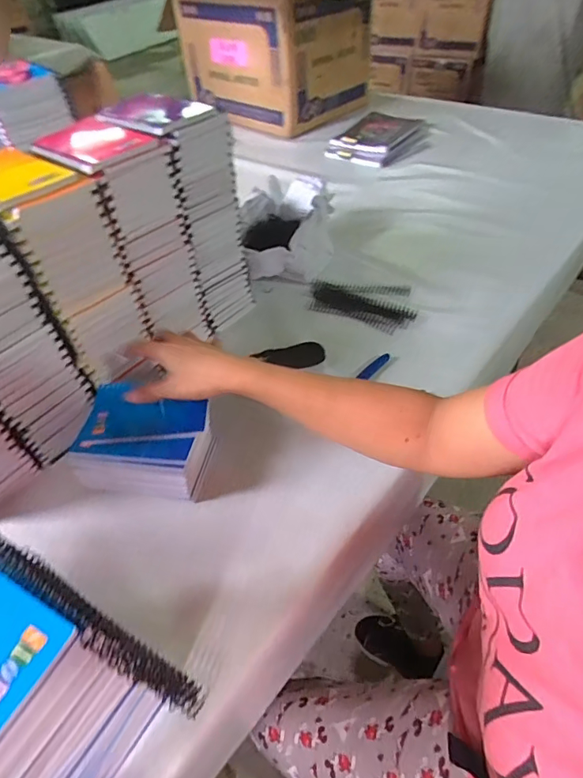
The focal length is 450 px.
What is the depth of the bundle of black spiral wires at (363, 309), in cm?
71.0
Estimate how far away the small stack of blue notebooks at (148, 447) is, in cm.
50.7
